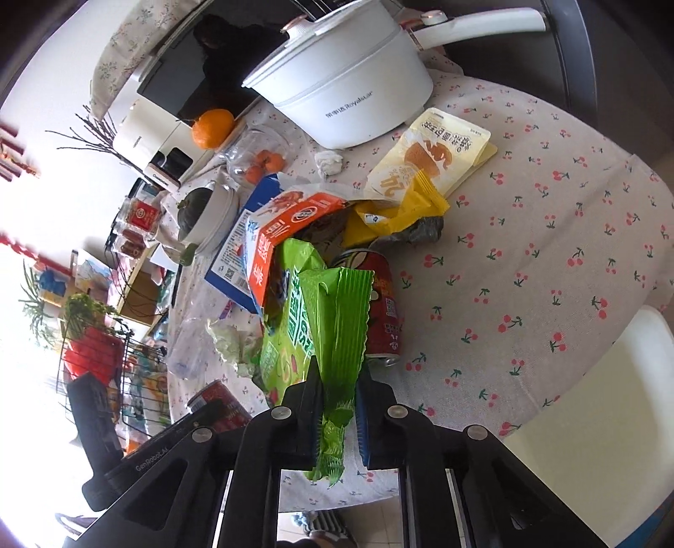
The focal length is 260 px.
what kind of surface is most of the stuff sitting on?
a cloth-covered table
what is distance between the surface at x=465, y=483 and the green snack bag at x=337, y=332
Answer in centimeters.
7.2 cm
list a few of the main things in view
white pot, snack packets, drink can, orange fruit, white chair, gripper
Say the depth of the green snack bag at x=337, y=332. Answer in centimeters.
10.1 cm
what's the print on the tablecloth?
It has small red cherries with green leaves scattered on a pale background.
